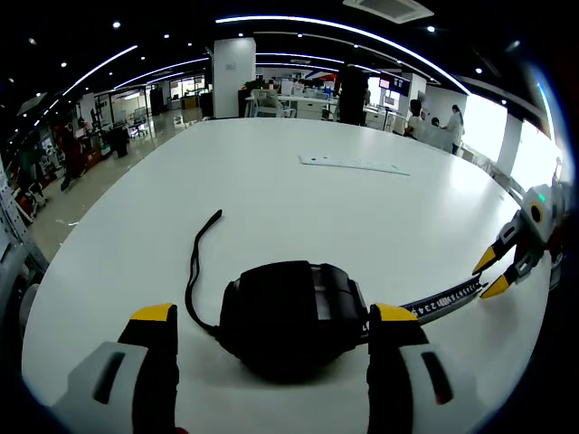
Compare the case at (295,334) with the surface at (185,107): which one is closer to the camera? The case at (295,334)
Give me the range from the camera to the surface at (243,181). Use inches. About 12 inches
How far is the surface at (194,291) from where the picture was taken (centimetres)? About 15 centimetres
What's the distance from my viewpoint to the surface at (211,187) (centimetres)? About 30 centimetres
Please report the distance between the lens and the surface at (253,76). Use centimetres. About 400 centimetres
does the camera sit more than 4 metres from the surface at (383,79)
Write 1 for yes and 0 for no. 0
